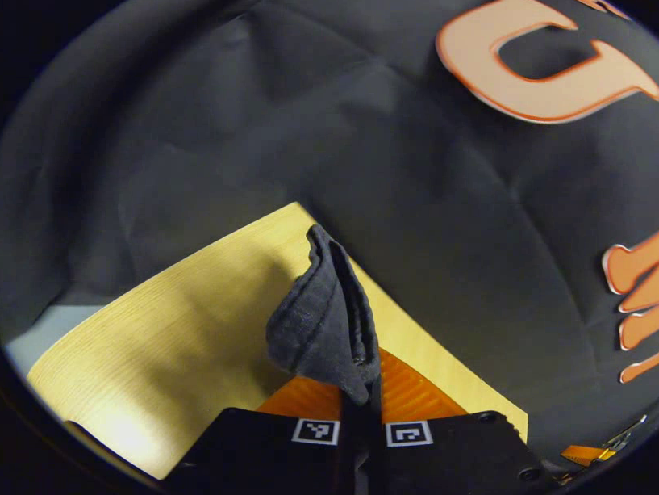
Is the worktop @ x=170, y=334 in excess of 50 cm from the lens? True or false?
Answer: False.
Relative to the camera, is the point at x=398, y=57 farther off than the point at x=294, y=207? True or false?
Answer: False.
Along the viewing direction, how far away is the point at x=232, y=127?
Answer: It's 45.1 cm away.
Which sits further from the lens, the point at x=318, y=132 or the point at x=548, y=229?
Answer: The point at x=318, y=132 lies farther out.
